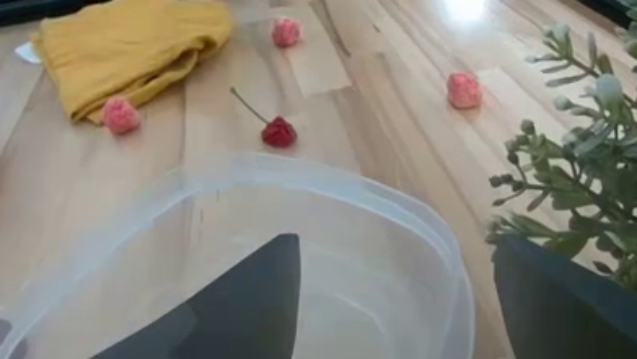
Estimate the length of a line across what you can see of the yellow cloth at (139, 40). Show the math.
Physical span: about 16.5 cm
Opposite edges: (54, 79), (222, 3)
Span in the image = sqrt((222 - 54)^2 + (79 - 3)^2) = 184 px
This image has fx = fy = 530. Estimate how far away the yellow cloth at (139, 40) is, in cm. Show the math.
Depth = focal length * physical span / span in the image = 530 * 16.5 / 184 = 47.5 cm
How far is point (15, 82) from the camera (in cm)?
49.5
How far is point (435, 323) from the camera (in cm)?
24.5
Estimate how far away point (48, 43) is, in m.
0.524
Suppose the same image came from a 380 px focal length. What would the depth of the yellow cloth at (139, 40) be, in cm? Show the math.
Depth = focal length * physical span / span in the image = 380 * 16.5 / 184 = 34.1 cm
